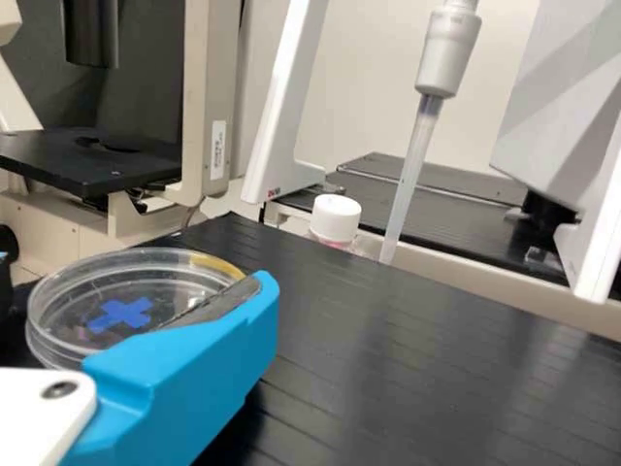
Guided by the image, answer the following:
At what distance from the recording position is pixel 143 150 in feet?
1.443

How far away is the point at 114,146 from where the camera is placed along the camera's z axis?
1.416 ft

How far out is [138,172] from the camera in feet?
1.233

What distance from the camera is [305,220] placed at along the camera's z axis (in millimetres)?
403
